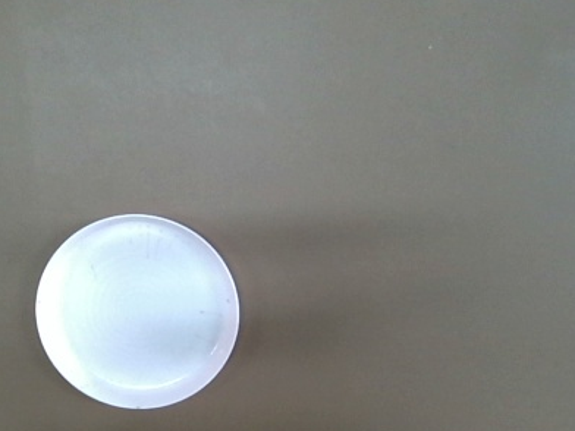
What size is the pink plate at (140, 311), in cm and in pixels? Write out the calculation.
Actual size ≈ 18.6 cm
Opposite edges: (35, 311), (239, 311)
Size in the image = 239 - 35 = 204 px
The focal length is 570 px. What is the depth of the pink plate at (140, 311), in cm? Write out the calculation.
Distance = focal length × actual size / size in the image = 570 × 18.6 / 204 = 52.0 cm
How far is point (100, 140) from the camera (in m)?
0.497
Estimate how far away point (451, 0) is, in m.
0.473
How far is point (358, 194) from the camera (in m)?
0.511
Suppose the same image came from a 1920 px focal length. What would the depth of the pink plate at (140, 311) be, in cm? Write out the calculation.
Distance = focal length × actual size / size in the image = 1920 × 18.6 / 204 = 175.1 cm
